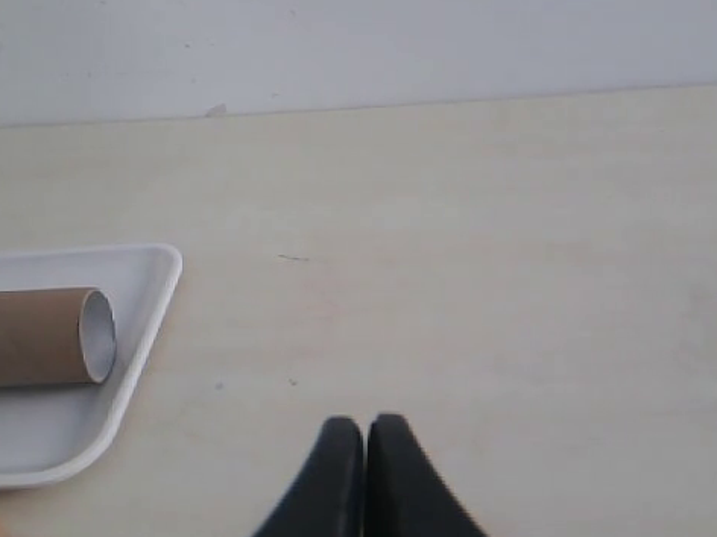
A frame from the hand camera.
For the point at (681,11) and the tray at (23,431), which is farther from the camera?
The point at (681,11).
Depth reading at the point at (644,340), in cm? No need to be exact. Say it as you would aloud.
Thirty-eight centimetres.
If I drew a straight line from the point at (568,405) to the tray at (23,431), how long would it be, in cm? No need to be exact. Say it as you would aloud.
Twenty-seven centimetres.
Give the 3D distance separating the point at (661,395) and the point at (105,364). (in cm) No need to be exact. Say it as you would aloud.
Twenty-eight centimetres.
Distance of the point at (661,395) from camera < 20 centimetres? Answer yes or no.
No.
